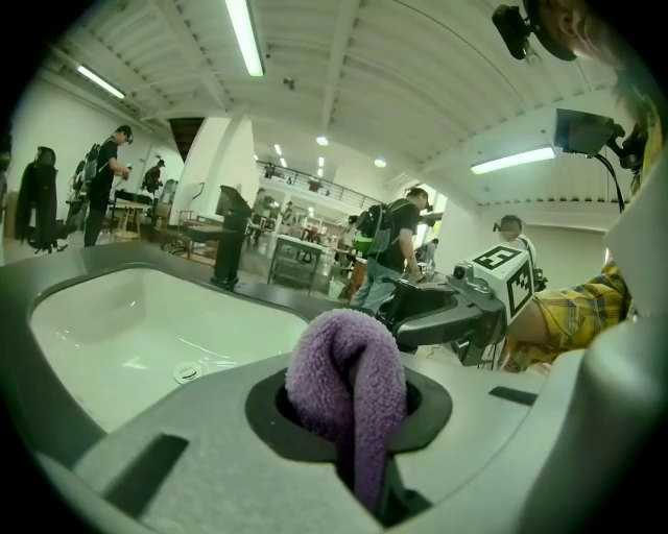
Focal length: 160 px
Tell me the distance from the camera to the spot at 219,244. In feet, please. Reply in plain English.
Somewhere near 0.9 ft.
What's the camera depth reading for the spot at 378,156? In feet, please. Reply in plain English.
Roughly 8.1 ft from the viewpoint.
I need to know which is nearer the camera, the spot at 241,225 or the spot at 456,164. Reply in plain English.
The spot at 241,225 sits closer.
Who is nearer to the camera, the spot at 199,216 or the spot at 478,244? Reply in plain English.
The spot at 199,216 is closest.
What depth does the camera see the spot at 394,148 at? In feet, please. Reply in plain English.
It's 8.0 ft away.
